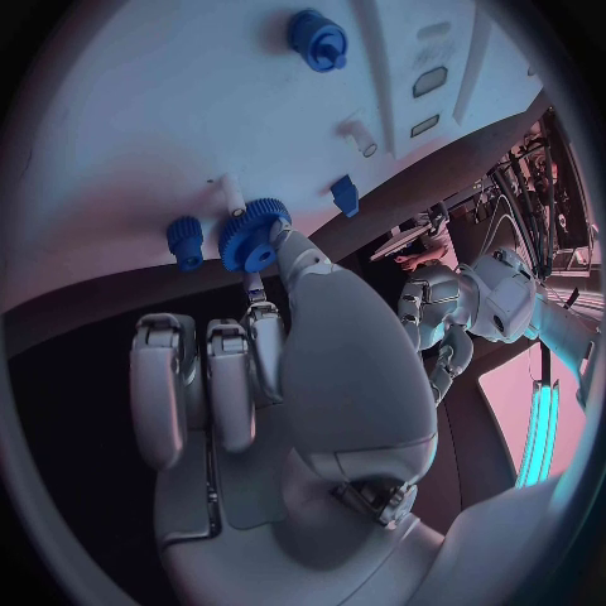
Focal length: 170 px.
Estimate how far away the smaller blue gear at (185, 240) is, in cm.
8.2
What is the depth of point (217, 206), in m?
0.09
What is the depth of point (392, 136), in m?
0.08
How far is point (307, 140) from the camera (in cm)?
7.5
